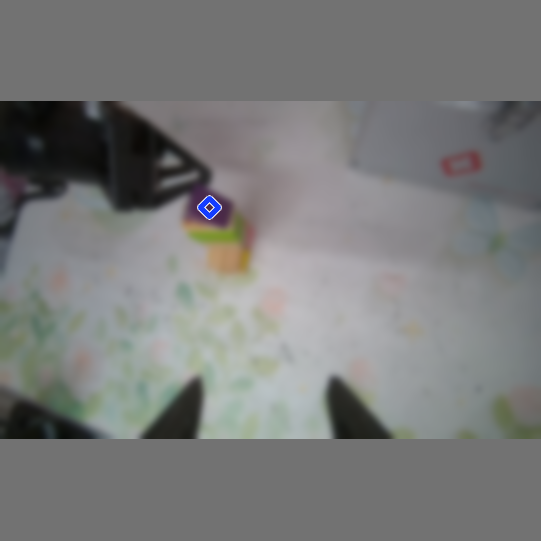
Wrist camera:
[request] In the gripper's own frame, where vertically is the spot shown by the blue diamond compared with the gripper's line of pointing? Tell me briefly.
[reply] Should be 6.2cm up.
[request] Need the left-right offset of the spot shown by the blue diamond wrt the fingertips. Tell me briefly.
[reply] About 5.4cm to the left.
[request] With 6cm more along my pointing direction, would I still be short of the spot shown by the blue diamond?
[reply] yes
